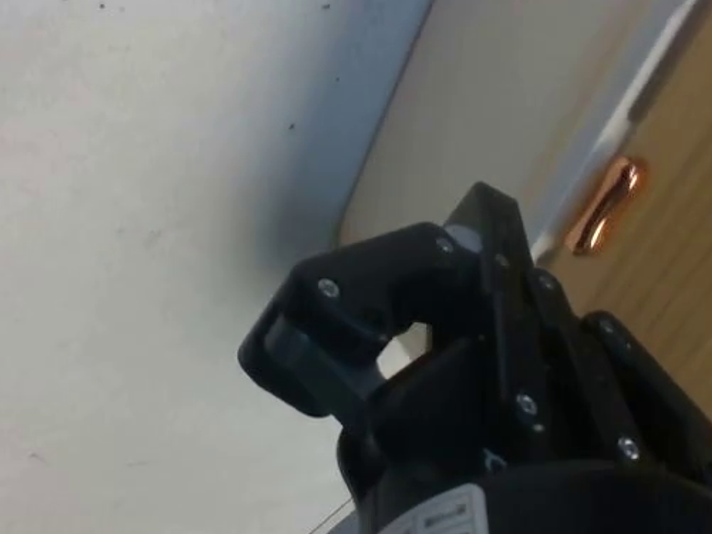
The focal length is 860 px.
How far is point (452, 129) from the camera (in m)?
0.403
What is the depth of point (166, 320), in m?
0.473
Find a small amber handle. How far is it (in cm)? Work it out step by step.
Location: (621, 185)
Edge pixels: (578, 254), (635, 159)
Apparent size = √((635 − 578)² + (254 − 159)²) = 111 px
True size ≈ 4.3 cm
Depth = focal length × true size / apparent size = 860 × 4.3 / 111 = 33.3 cm
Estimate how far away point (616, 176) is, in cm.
33.3
